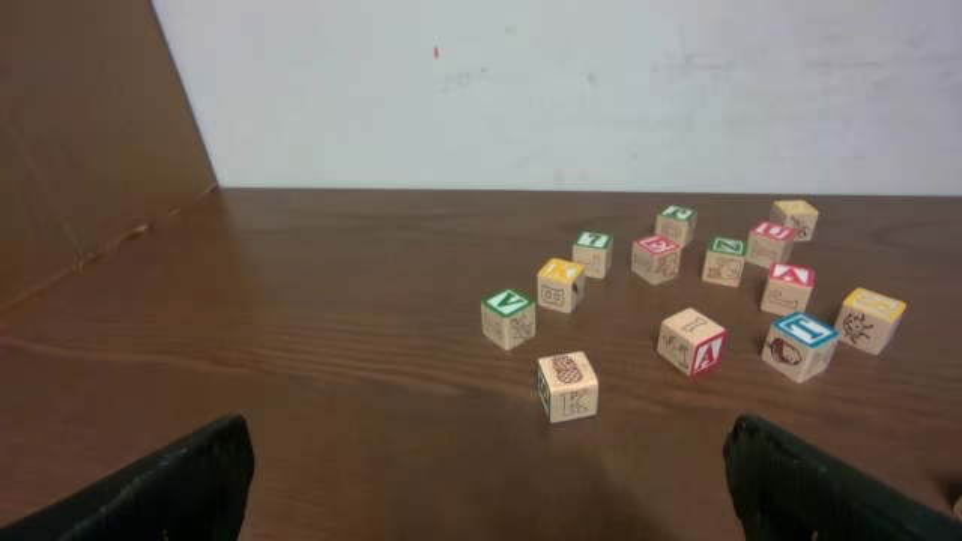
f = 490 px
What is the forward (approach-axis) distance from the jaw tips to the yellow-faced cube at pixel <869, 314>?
21.1 cm
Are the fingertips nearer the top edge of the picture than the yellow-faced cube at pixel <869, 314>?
No
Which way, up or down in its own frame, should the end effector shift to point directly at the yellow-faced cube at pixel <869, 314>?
Down
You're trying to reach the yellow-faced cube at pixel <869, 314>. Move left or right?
Right
